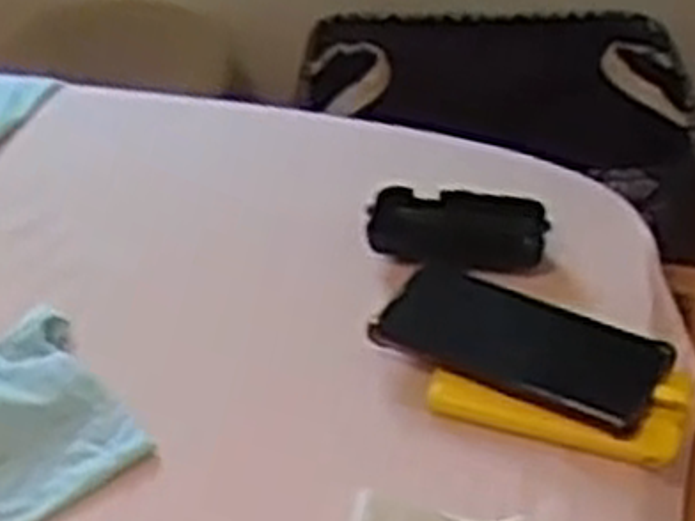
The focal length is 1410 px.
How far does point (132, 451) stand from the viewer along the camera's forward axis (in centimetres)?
75.5

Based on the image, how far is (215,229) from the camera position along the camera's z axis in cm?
85.5

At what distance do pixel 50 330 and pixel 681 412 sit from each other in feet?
1.165

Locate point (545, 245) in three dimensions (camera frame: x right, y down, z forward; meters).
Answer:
(0.119, -0.009, 0.840)

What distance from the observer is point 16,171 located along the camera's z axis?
36.71 inches

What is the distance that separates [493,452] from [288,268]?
7.46 inches

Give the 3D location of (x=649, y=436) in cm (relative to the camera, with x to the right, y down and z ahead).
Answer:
(16.0, 9.4, 73.3)

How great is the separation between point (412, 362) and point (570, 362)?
0.092 meters

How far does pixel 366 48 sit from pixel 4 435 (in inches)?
28.49

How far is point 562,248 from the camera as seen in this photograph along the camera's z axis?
83.6 centimetres

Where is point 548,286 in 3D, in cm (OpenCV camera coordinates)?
(11.8, 1.5, 81.4)

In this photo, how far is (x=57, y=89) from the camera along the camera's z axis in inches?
39.82

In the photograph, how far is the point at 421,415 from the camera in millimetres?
763

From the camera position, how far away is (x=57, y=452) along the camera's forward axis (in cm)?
75.5

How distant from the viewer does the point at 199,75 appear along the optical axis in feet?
5.706

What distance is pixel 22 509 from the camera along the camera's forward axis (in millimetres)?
735
